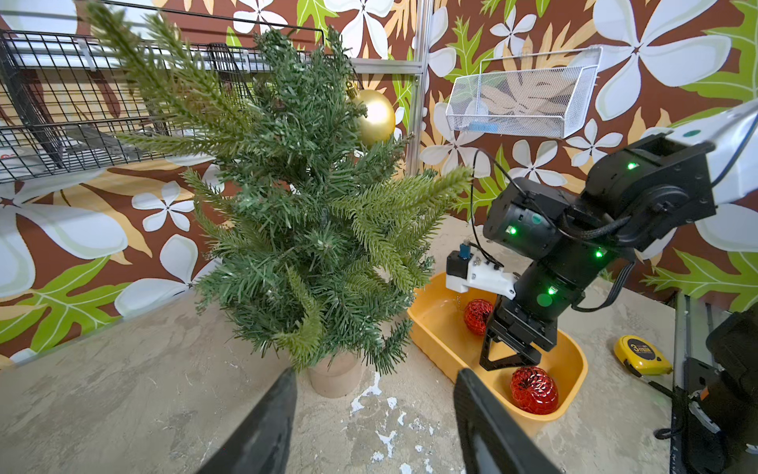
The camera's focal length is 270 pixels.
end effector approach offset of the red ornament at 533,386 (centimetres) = 16
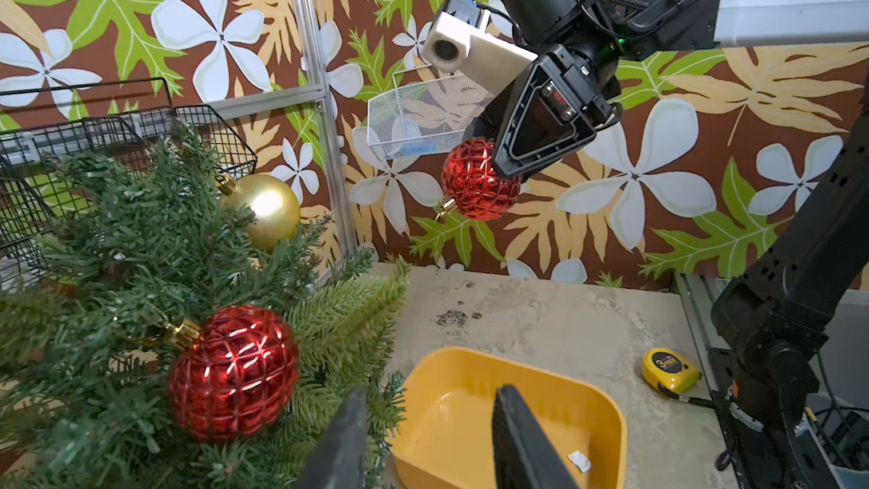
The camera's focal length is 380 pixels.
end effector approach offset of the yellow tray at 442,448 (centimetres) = 22
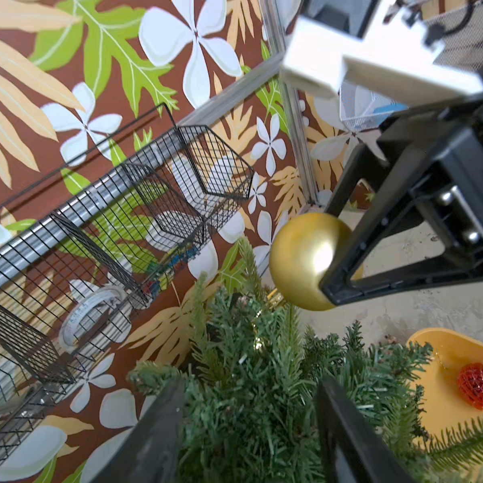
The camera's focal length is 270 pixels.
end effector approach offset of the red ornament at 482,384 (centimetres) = 18
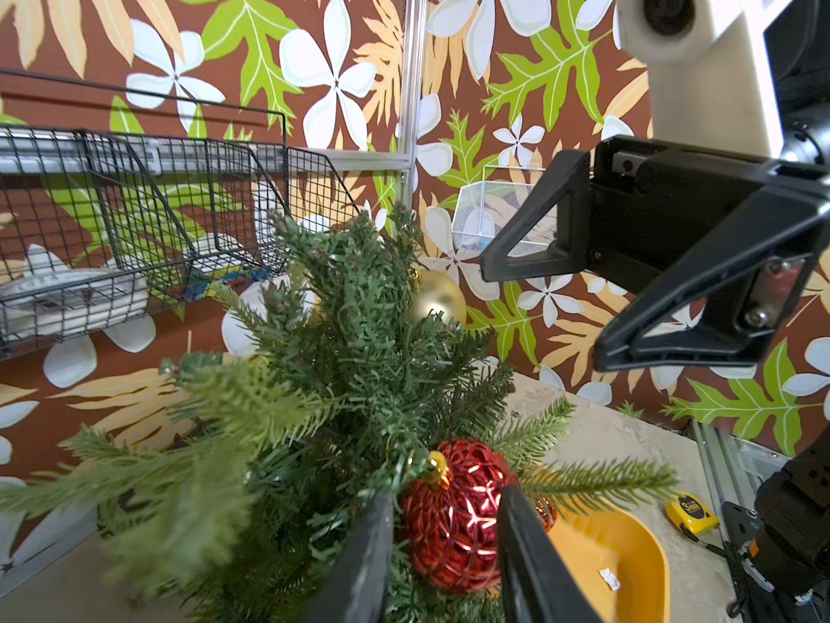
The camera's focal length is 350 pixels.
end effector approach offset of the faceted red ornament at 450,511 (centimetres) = 2
